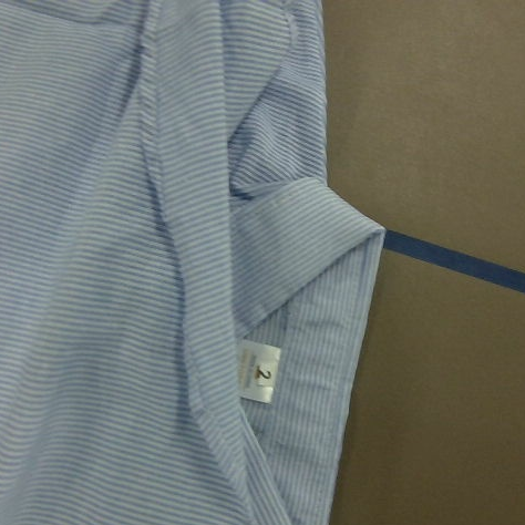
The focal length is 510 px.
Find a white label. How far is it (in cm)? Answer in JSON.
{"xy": [257, 357], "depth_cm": 23.7}
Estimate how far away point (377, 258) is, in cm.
24.8
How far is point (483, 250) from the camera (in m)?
0.262
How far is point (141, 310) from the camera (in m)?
0.224
